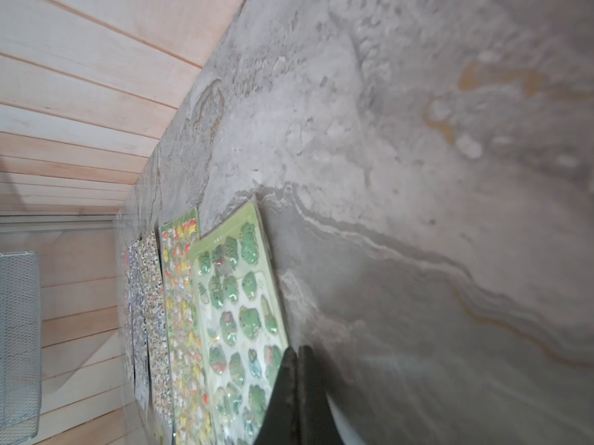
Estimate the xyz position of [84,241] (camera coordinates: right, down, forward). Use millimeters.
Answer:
(-534, 45, 635)

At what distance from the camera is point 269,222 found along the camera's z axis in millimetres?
115

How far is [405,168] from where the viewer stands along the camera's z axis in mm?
66

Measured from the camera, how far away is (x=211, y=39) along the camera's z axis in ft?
0.598

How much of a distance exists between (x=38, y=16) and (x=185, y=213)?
0.478 feet

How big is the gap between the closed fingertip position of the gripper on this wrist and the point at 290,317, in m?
0.017

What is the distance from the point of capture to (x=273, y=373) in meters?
0.114

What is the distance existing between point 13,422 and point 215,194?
26.79 inches

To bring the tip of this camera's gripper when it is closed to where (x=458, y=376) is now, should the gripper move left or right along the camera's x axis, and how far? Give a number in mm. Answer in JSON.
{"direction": "right", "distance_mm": 36}

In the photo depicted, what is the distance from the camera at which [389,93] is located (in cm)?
6.9

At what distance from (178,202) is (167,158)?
53 millimetres

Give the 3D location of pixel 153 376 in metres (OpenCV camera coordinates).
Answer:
(-0.174, 0.174, 0.306)

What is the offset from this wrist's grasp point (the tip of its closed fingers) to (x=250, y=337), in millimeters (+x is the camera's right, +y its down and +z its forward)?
(-26, 4, 31)

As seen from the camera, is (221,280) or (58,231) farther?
(58,231)

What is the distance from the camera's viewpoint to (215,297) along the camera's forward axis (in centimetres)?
15.6

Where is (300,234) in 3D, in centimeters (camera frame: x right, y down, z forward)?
(0.1, 0.4, 9.9)

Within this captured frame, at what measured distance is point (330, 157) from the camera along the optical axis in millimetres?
86

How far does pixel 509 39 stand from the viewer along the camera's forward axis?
50mm

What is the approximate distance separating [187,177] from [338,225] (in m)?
0.160

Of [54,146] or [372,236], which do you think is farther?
[54,146]

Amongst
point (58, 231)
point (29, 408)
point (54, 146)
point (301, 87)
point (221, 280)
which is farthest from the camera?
point (58, 231)

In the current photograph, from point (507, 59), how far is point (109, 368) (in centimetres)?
86.8

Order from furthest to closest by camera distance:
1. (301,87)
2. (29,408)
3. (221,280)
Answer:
(29,408) > (221,280) > (301,87)

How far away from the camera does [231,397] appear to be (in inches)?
5.73

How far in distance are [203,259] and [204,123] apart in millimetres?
87

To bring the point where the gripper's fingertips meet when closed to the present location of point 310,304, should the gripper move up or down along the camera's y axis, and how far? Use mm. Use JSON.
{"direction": "up", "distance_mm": 20}

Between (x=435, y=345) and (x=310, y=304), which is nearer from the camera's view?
(x=435, y=345)
